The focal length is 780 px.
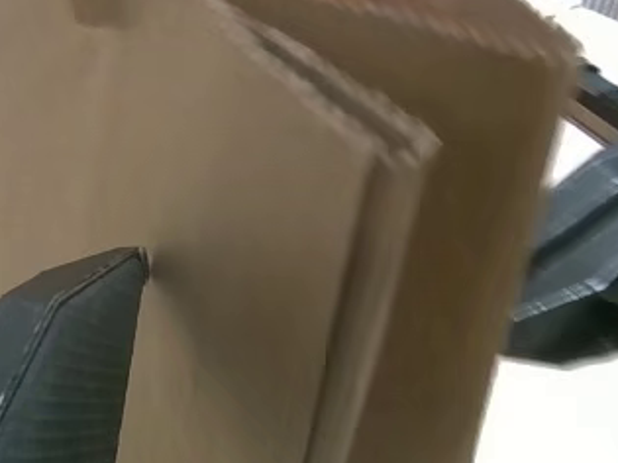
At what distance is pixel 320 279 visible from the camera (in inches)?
3.18

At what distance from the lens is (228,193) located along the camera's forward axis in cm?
9.1

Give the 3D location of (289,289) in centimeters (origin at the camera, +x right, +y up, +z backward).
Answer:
(-0.2, -0.6, -8.5)

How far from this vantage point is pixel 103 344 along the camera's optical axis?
3.28 inches

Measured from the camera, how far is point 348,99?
0.262 ft

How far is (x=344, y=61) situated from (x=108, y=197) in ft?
0.14

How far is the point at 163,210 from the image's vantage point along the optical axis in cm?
10.3

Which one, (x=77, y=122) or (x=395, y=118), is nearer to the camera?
(x=395, y=118)

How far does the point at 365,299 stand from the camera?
0.08 m

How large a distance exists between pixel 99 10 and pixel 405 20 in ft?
0.16

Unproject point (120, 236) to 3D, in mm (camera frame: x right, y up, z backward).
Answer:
(-27, -1, -112)

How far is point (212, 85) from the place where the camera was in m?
0.09

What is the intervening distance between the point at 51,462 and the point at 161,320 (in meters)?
0.04

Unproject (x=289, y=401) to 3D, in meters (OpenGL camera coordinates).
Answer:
(-0.002, -0.019, -0.089)

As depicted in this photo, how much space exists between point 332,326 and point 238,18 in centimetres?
3.8

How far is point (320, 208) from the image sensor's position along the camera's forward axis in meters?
0.08

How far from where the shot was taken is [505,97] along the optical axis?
0.09 metres

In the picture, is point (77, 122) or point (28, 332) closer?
point (28, 332)
